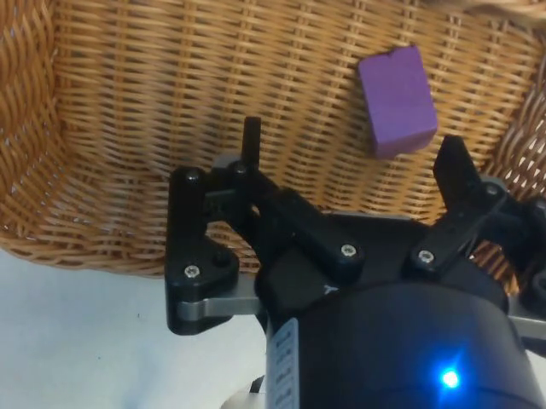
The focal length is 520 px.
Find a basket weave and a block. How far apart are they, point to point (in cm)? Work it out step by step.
Basket weave: at (127, 102), depth ~ 26.3 cm
Block: at (397, 100), depth ~ 24.9 cm
Gap across the image ~ 13.3 cm
Depth gap = 26.3 - 24.9 = 1.4 cm
Total distance = sqrt(gap across the image**2 + depth gap**2) = sqrt(13.3**2 + 1.4**2) = 13.4 cm
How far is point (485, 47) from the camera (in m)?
0.256
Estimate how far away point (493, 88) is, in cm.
26.9
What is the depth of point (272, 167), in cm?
29.4
